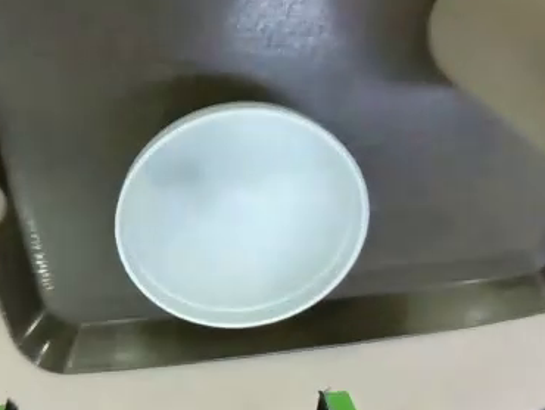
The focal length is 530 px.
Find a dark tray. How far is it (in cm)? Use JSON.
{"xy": [103, 16], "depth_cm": 23.2}
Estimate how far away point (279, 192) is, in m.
0.257
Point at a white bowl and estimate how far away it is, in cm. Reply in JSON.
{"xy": [243, 211], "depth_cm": 26.6}
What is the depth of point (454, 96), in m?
0.263
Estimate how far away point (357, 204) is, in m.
0.236
